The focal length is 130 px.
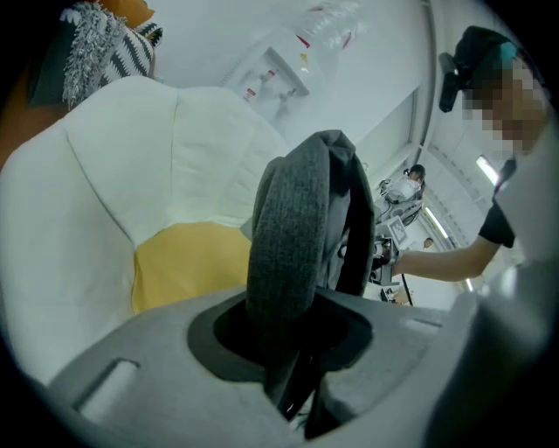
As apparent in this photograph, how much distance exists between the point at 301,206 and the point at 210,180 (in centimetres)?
35.2

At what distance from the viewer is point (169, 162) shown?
24.2cm

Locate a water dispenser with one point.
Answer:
(279, 75)

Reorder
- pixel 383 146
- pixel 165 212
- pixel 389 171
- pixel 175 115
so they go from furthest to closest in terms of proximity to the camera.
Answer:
1. pixel 389 171
2. pixel 383 146
3. pixel 165 212
4. pixel 175 115

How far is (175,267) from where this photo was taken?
23.0cm

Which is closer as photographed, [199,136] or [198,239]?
[199,136]

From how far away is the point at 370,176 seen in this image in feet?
7.292

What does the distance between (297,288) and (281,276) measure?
0.012 m

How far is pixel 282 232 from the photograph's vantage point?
72 millimetres

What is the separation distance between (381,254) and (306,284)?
27.7 cm

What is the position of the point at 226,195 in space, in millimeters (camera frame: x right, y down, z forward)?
(-164, -82, 392)

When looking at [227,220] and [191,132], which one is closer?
[191,132]

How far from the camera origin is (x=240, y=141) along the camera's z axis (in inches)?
13.33

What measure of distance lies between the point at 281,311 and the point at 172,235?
34.8 cm

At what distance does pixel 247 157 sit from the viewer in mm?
374

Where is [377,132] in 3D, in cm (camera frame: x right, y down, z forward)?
(132.2, -119.9, 132.3)

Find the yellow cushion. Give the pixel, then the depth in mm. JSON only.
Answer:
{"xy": [188, 262], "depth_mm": 256}

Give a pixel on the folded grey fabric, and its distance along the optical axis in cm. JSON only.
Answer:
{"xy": [293, 219], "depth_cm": 7.2}

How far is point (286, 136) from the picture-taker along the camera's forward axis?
83.3 centimetres

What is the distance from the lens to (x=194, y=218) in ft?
1.172
